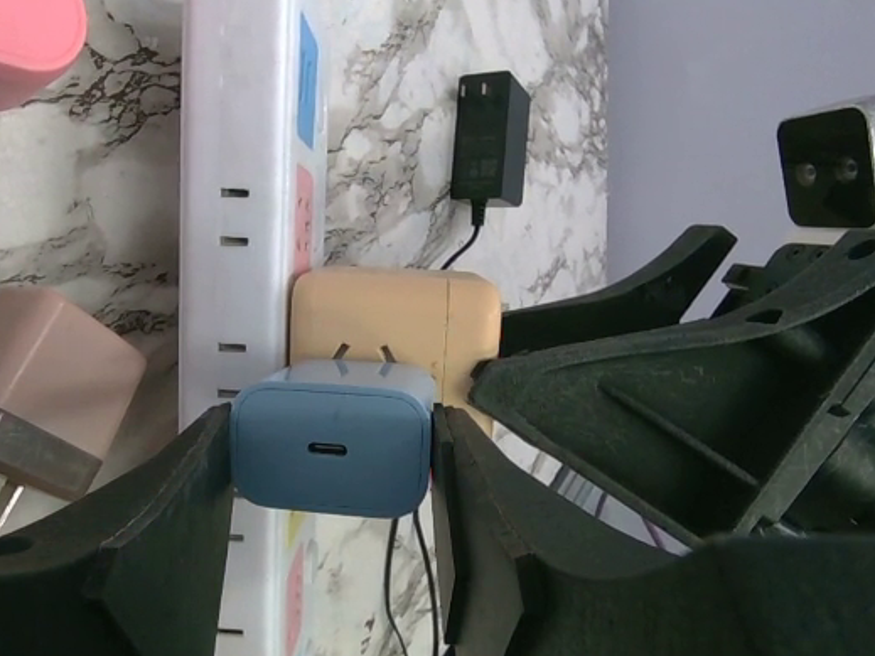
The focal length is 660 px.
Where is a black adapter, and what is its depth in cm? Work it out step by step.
Pixel: (494, 103)
Edges: (486, 207), (496, 72)
Size in the image = √((496 - 486)² + (207 - 72)²) = 135 px
Actual size ≈ 7.7 cm
Depth = focal length · actual size / size in the image = 660 · 7.7 / 135 = 37.6 cm
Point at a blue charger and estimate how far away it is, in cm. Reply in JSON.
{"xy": [331, 435], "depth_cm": 13.6}
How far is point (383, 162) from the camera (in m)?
0.332
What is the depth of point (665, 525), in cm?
18.1
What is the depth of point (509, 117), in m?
0.382
